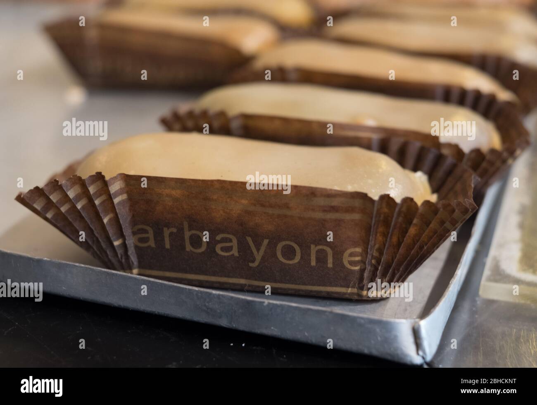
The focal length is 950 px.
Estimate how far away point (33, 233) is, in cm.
34.4
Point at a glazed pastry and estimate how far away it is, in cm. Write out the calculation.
Location: (257, 159)
Edge pixels: (88, 156), (426, 178)
Size in pixels = sqrt((426 - 88)^2 + (178 - 156)^2) = 339 px
Physical size ≈ 11.2 cm
Depth = focal length * physical size / size in pixels = 950 * 11.2 / 339 = 31.4 cm
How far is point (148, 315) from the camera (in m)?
0.307
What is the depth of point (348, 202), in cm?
29.2
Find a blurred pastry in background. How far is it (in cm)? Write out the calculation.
Location: (368, 70)
Edge pixels: (241, 68), (516, 98)
Size in pixels = sqrt((516 - 241)^2 + (98 - 68)^2) = 277 px
Physical size ≈ 13.1 cm
Depth = focal length * physical size / size in pixels = 950 * 13.1 / 277 = 44.9 cm
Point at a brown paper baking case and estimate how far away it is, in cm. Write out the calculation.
Location: (261, 228)
Edge pixels: (19, 199), (454, 228)
Size in pixels = sqrt((454 - 19)^2 + (228 - 199)^2) = 436 px
Physical size ≈ 13.8 cm
Depth = focal length * physical size / size in pixels = 950 * 13.8 / 436 = 30.1 cm
